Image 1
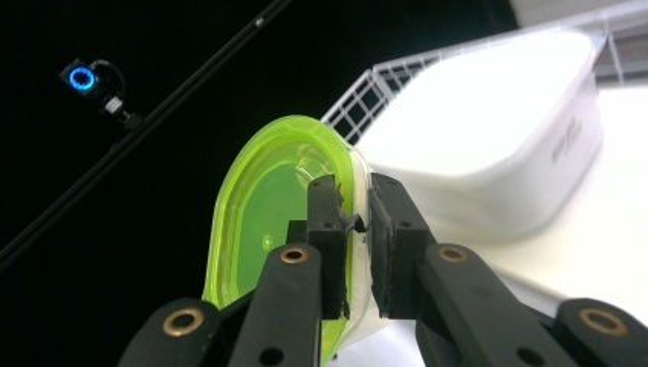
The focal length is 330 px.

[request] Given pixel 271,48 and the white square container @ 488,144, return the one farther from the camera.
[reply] pixel 271,48
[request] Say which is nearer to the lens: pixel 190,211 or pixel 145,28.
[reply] pixel 145,28
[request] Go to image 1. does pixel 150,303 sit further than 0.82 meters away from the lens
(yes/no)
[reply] Yes
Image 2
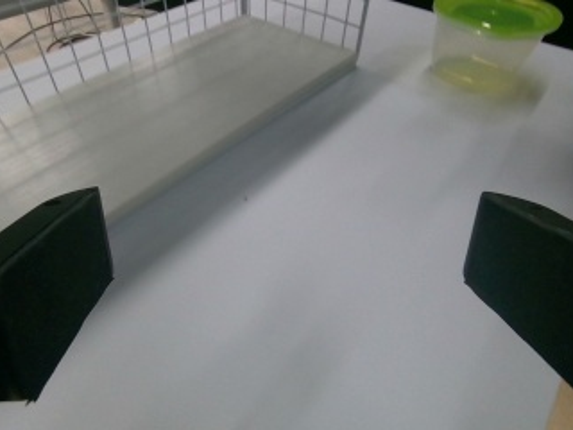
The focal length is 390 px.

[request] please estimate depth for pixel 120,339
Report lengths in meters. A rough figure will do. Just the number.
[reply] 0.19
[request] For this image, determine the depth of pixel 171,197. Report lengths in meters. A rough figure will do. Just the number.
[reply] 0.26
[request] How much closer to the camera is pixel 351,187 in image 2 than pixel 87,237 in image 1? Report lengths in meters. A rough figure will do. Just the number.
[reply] 0.75
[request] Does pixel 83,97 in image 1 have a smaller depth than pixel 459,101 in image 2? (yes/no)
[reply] No
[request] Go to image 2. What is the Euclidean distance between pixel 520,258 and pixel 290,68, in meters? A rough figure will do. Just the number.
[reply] 0.32
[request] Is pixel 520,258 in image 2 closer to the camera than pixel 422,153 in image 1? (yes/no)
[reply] Yes
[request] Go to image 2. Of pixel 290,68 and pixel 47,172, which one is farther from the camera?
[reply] pixel 290,68
